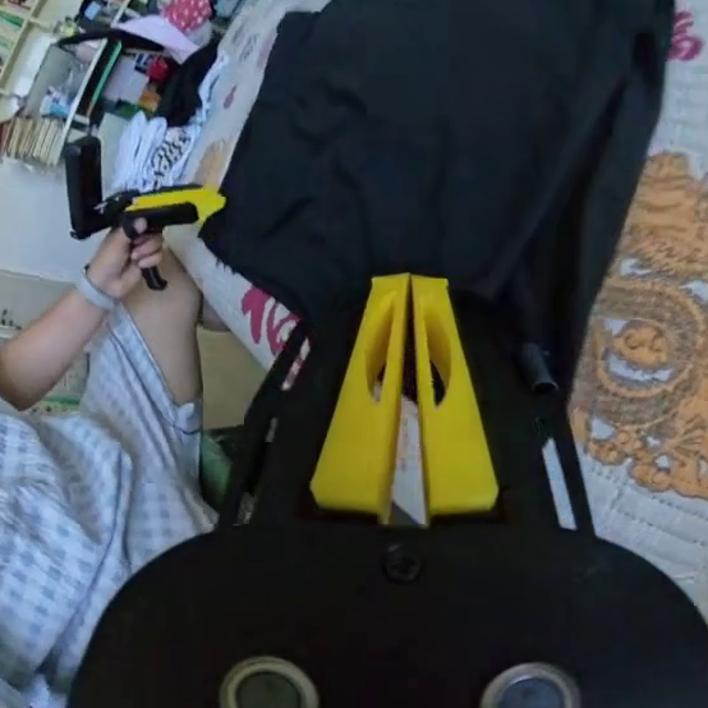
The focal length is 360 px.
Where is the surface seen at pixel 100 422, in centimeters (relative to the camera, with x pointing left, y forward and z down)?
(34.6, 43.0, 10.4)

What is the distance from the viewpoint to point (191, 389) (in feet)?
1.850

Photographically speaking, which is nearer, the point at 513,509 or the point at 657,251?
the point at 513,509

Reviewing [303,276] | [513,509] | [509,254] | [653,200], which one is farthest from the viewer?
[303,276]

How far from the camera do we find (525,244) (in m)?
0.186

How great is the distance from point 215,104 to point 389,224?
0.654 metres

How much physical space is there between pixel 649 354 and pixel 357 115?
31.1 centimetres

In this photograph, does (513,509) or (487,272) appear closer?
(513,509)

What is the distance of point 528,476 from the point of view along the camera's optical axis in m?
0.062

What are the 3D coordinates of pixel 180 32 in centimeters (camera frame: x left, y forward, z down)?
(71.8, 92.1, -114.2)

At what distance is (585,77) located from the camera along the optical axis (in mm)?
145

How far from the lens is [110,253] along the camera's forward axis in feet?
1.287

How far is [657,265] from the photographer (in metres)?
0.136

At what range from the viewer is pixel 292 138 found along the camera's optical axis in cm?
36.1

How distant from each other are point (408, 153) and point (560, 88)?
0.417ft

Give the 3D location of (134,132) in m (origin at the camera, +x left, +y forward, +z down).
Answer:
(0.509, 0.623, -0.455)

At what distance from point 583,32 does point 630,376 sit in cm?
22.3

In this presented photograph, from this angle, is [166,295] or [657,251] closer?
[657,251]

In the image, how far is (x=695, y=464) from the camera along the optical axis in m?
0.123

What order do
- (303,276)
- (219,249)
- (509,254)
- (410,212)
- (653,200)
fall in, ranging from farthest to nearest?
(219,249), (303,276), (410,212), (509,254), (653,200)

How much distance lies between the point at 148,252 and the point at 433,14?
0.418 m

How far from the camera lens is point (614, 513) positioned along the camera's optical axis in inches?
5.97

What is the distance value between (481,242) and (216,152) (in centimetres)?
56.9
